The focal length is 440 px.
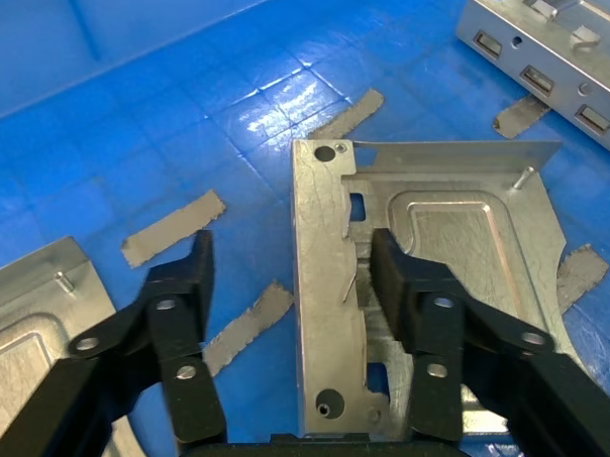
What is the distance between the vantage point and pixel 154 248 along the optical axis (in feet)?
0.710

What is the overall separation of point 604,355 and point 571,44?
0.560 ft

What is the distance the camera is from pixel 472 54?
0.979 feet

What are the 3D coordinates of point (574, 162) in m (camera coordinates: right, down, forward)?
(0.151, -0.037, 0.262)

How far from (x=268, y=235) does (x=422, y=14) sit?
20.4 cm

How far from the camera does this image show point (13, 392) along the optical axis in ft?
0.584

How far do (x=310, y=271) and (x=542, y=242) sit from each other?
0.132 metres

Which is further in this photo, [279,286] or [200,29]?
[200,29]

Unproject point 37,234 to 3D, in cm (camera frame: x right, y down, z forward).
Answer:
(-13.9, 0.3, 21.5)

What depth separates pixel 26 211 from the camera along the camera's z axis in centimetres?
22.1

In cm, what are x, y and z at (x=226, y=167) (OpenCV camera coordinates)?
(-4.4, -3.4, 24.3)

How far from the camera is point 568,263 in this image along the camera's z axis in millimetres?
230

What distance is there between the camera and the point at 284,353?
20.0 cm

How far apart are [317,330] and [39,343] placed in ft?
0.431

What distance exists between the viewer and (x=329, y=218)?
0.174 metres

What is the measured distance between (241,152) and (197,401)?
18.0cm

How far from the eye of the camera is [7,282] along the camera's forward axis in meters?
0.192

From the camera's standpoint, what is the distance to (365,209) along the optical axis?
0.222m

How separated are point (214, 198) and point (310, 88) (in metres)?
0.097
